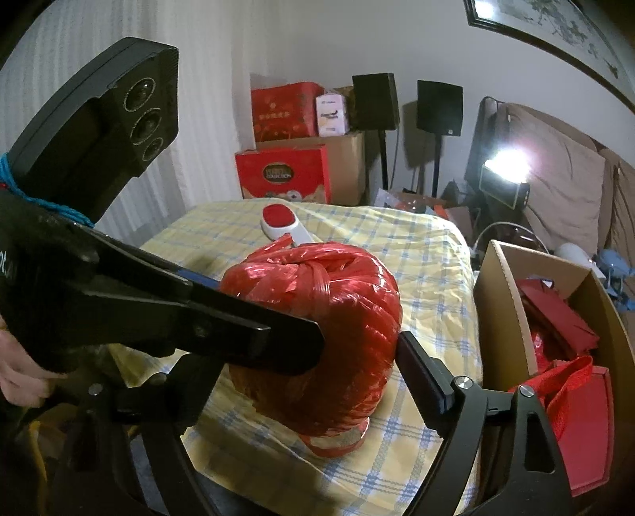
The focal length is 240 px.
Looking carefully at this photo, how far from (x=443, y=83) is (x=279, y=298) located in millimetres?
1036

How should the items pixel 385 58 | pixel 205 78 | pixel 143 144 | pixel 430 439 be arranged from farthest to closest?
pixel 385 58, pixel 205 78, pixel 430 439, pixel 143 144

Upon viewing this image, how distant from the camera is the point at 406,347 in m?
0.097

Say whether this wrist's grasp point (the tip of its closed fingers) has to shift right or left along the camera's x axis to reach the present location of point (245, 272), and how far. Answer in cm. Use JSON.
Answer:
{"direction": "left", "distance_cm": 3.2}

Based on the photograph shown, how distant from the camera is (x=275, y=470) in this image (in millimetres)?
129

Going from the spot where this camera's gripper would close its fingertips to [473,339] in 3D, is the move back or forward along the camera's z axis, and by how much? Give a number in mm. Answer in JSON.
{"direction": "forward", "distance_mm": 74}

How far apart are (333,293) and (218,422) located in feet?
0.530

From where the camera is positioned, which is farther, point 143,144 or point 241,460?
point 241,460

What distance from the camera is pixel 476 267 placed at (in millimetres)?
464

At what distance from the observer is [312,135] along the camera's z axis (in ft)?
2.604

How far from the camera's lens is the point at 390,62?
802mm

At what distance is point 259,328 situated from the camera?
61mm

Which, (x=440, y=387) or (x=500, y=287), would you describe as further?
(x=500, y=287)

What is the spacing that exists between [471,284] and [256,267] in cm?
29.4

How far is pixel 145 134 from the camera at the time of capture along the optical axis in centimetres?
9.5

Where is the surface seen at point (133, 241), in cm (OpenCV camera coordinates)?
(-52.8, -6.6, 58.3)

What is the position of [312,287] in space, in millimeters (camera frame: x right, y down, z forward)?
(0, 10, 97)

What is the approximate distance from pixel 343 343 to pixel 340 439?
7.8 centimetres

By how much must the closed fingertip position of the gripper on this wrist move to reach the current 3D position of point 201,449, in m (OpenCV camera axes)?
(-0.092, 0.119, 0.015)

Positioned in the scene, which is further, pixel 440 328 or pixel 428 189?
pixel 428 189

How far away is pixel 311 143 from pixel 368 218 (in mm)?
508

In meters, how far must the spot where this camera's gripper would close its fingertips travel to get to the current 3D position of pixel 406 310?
0.153

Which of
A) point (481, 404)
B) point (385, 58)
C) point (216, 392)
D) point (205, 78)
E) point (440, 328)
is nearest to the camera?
point (481, 404)

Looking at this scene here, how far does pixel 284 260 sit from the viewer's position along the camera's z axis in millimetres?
125

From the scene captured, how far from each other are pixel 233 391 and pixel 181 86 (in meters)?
0.692

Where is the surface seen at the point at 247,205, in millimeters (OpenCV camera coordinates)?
(-144, -130, 524)

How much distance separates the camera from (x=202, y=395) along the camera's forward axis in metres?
0.075
